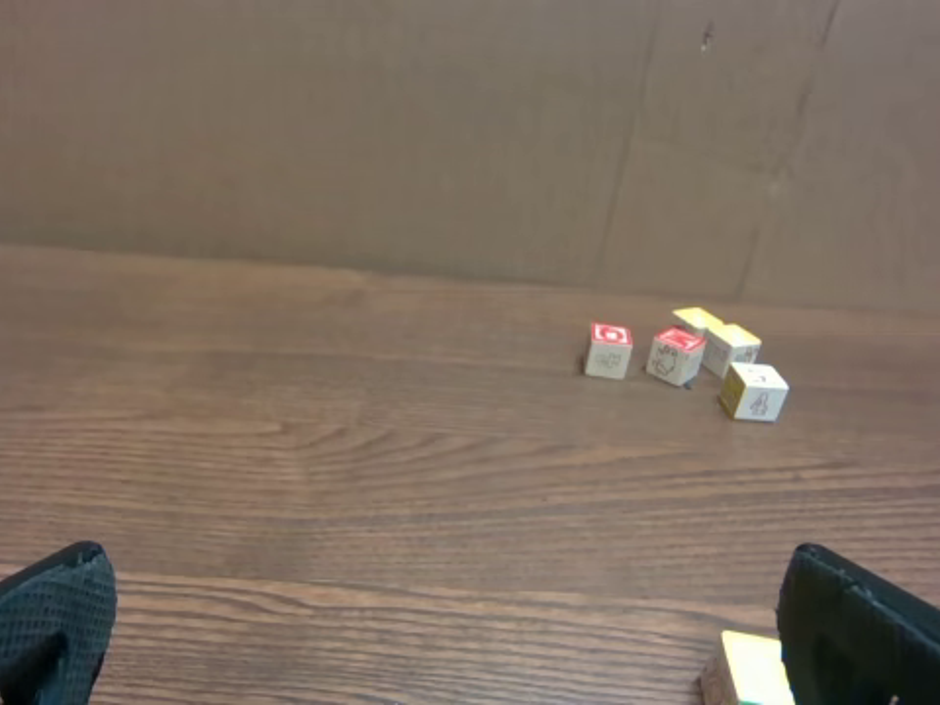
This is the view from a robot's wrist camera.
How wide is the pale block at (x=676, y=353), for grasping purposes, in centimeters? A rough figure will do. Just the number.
3
